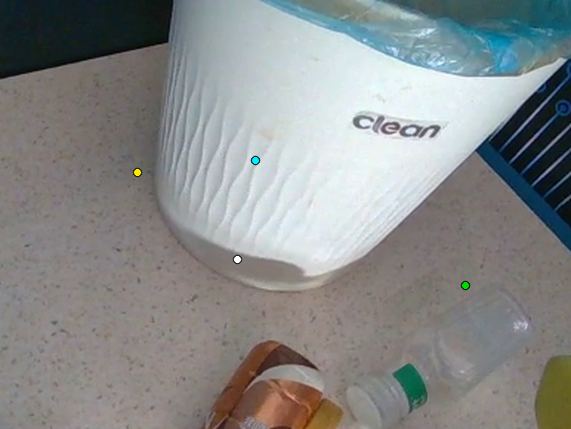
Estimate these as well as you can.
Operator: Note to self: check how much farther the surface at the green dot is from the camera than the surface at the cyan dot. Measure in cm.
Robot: 21.1 cm.
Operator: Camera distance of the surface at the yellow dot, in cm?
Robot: 52.1 cm.
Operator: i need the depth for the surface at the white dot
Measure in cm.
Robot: 45.9 cm.
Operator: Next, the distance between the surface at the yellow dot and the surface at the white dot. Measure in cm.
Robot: 13.7 cm.
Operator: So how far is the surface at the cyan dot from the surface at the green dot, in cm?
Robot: 30.2 cm.
